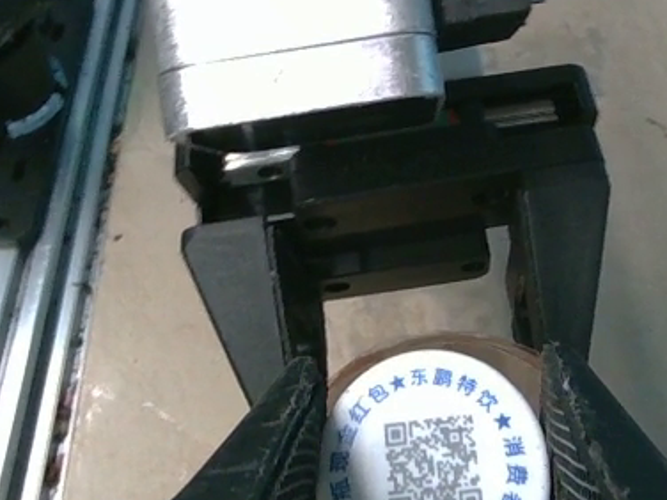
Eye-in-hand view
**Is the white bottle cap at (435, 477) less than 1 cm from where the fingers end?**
no

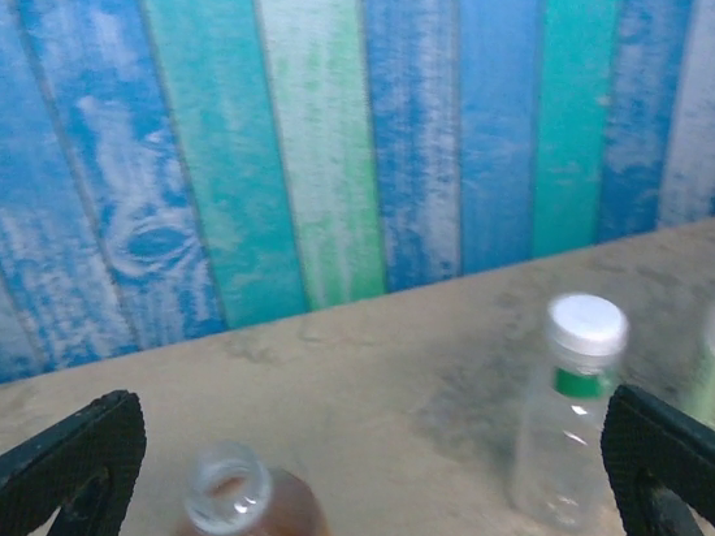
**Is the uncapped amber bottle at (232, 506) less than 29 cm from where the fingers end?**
yes

